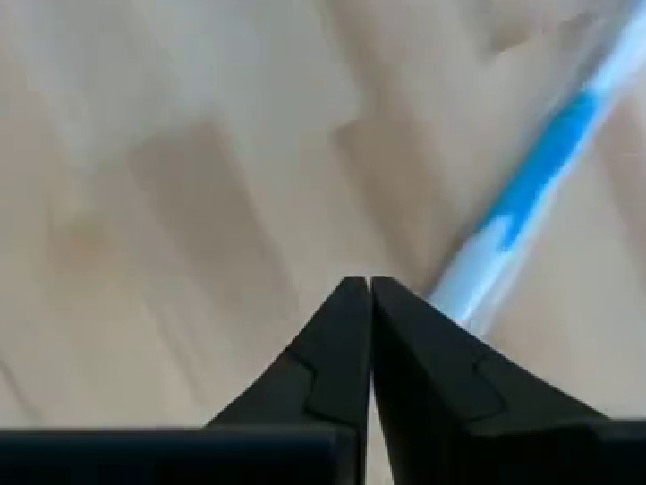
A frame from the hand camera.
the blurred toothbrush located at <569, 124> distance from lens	0.195 m
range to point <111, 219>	0.176 m
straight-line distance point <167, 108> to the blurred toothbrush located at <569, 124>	0.132 m
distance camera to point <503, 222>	0.197 m
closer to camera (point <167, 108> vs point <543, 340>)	point <167, 108>
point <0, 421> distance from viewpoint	0.182 m
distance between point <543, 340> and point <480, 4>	0.118 m
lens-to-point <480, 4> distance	0.182 m
